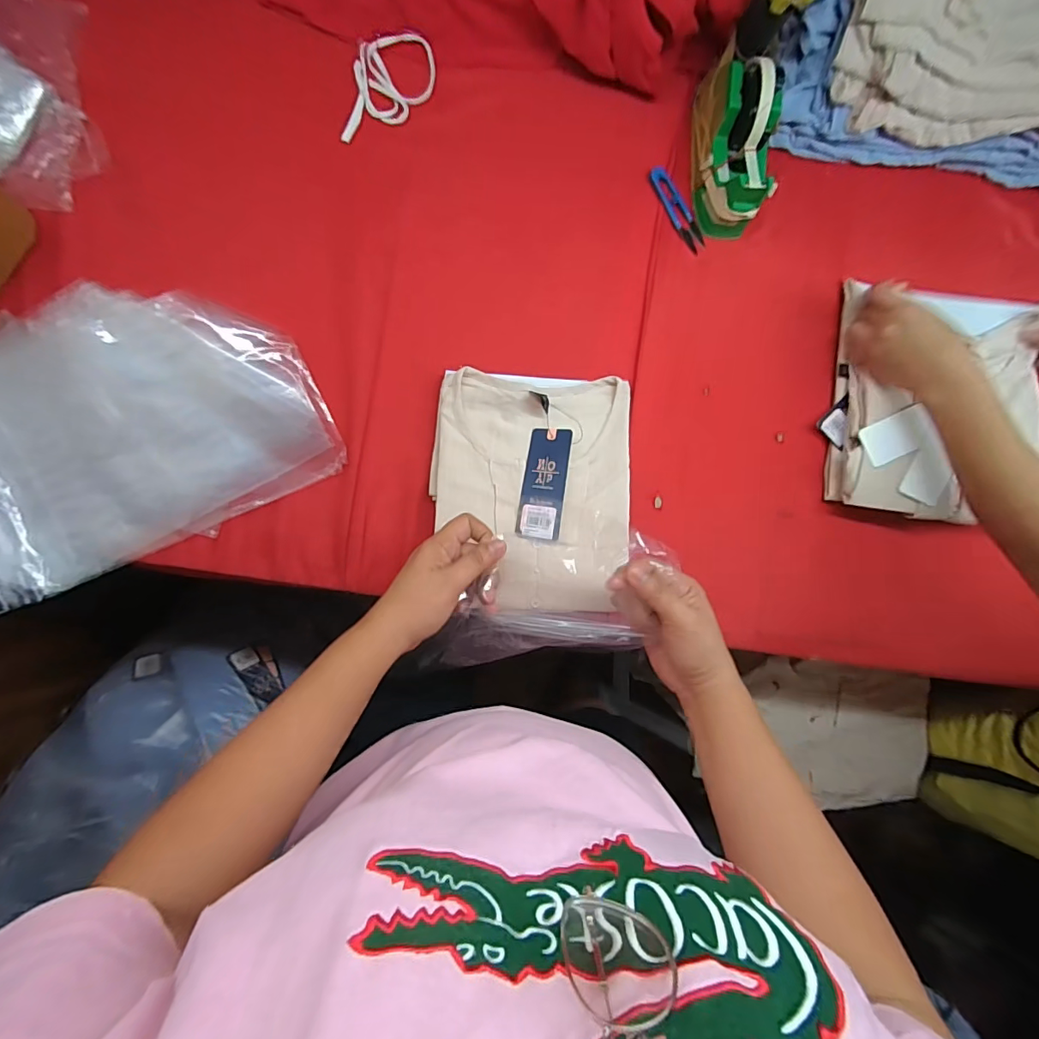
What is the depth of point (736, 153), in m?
0.486
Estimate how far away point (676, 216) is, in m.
0.553
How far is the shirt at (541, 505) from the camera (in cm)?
50.6
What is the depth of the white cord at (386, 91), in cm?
52.7
